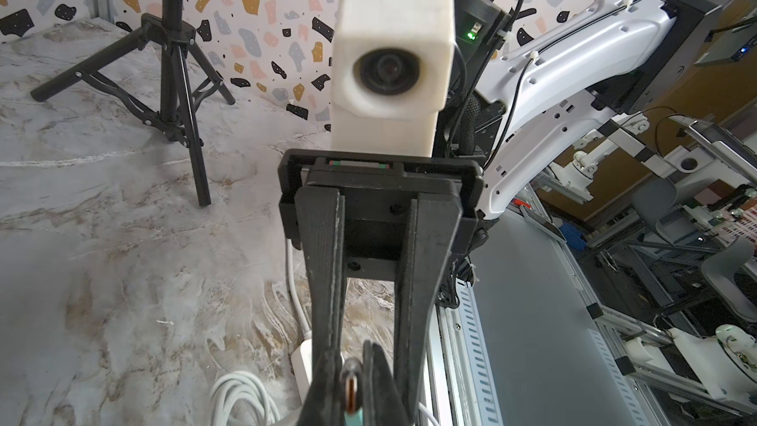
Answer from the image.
Query: Along the approach direction, how far must the gripper still advance to reach the tripod at (166,30)? Reply in plain English.
Result: Still 352 mm.
Query: by how far is the tripod at (166,30) above or below the gripper axis in the wrist cam image
Reply in plain English.
Result: Jog 96 mm up.
Query: Estimate how far the tripod at (166,30) sits to the left or right of the gripper tips. Reply in plain English.
Result: My estimate is 234 mm to the left.
